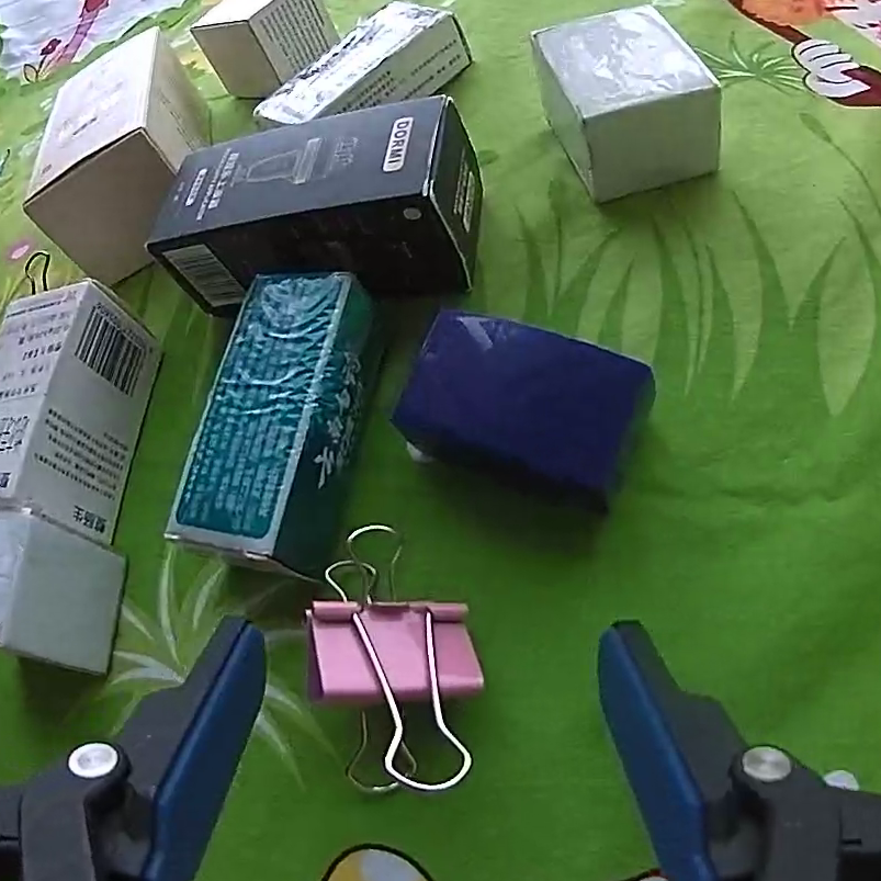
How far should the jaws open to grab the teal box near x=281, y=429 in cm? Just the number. 3.6
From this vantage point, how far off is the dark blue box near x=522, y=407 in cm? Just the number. 13.2
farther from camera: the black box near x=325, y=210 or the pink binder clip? black box
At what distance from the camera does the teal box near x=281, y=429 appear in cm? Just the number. 14.2
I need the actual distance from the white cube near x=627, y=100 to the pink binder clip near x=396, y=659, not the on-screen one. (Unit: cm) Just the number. 14.0
